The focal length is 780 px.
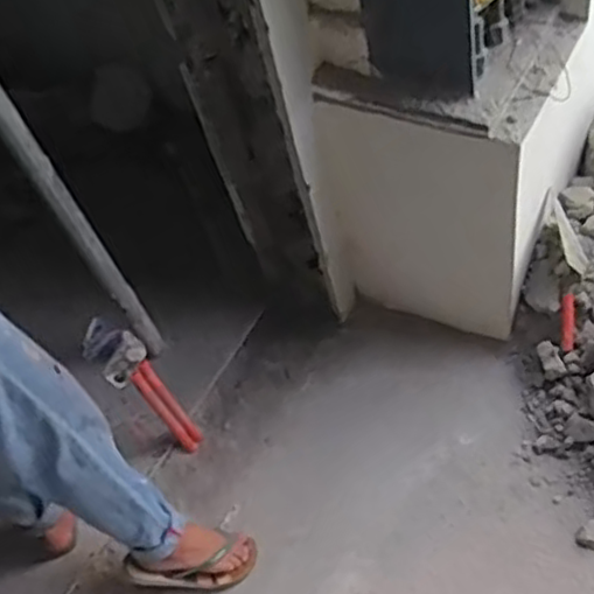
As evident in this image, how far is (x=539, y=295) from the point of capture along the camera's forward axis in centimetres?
164.5

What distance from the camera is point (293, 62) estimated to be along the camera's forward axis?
1461mm

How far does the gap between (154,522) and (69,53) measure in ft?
4.035

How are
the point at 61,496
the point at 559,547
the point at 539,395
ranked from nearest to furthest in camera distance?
the point at 61,496, the point at 559,547, the point at 539,395

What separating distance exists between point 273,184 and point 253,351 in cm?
41.9

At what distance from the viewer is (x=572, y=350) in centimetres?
160.8

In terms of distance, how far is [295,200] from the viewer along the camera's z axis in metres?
1.678

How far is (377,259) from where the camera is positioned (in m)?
1.751

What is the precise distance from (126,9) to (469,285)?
1.033 metres

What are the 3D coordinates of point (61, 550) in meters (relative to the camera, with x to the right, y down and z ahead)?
(-0.469, 0.513, 1.615)

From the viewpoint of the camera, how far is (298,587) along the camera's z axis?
1.516 meters

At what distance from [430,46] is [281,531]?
96.8cm

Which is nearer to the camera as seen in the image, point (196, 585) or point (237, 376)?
point (196, 585)

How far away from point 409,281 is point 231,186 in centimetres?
42.9

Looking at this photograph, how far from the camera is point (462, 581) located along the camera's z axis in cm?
145.4

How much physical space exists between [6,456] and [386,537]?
0.729 meters

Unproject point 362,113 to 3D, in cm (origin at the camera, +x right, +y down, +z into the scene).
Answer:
(12.3, -32.4, 145.9)

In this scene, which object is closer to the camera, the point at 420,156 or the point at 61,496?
the point at 61,496

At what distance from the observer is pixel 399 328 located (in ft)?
6.028

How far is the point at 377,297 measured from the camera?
185.8cm

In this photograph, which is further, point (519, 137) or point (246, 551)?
point (246, 551)

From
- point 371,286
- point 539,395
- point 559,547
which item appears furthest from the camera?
point 371,286

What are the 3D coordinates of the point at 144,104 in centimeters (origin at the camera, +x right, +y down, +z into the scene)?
(-37.8, -48.3, 219.6)
